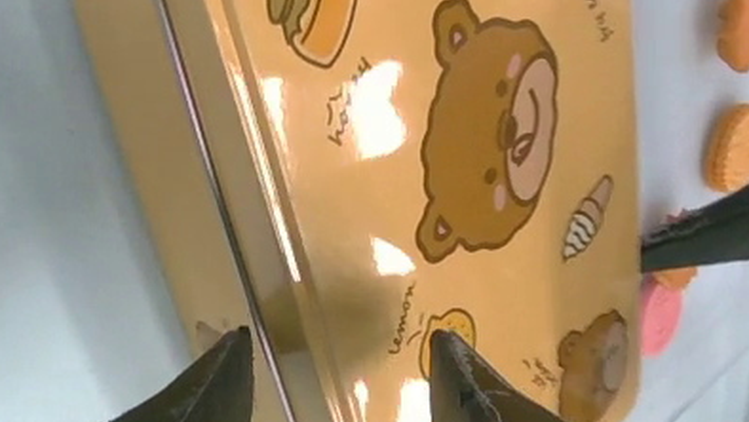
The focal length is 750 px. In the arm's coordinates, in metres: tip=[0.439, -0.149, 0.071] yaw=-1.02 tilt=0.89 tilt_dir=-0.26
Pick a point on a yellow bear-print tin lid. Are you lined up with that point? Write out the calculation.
Yellow bear-print tin lid: pixel (436, 82)
Spot straight below the gripper: (316, 336)
Error right in the image ~ 0.033 m
Error up in the image ~ 0.050 m
Image right, in the arm's axes = (cos(yaw), sin(yaw)) = (cos(-1.02), sin(-1.02)) = (0.523, -0.852)
Image up, in the arm's axes = (-sin(yaw), cos(yaw)) = (0.852, 0.523)
Move = error right * image right + error up * image up = 0.033 * (0.523, -0.852) + 0.050 * (0.852, 0.523) = (0.060, -0.002) m
Target = tip + move = (0.439, -0.149) + (0.060, -0.002) = (0.499, -0.151) m
Length of the move = sqrt(0.060**2 + (-0.002)**2) = 0.060 m
Lined up (within 0.02 m)? 0.060 >= 0.02, so no
